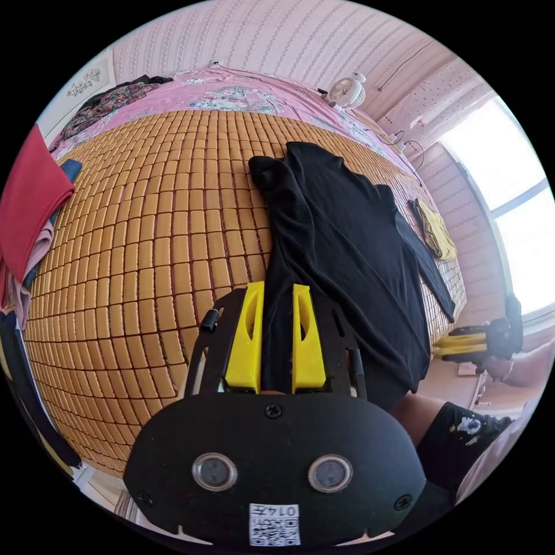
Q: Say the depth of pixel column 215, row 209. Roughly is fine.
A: approximately 23cm
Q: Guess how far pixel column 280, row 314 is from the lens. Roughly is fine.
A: approximately 23cm
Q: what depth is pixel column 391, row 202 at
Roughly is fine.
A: approximately 37cm
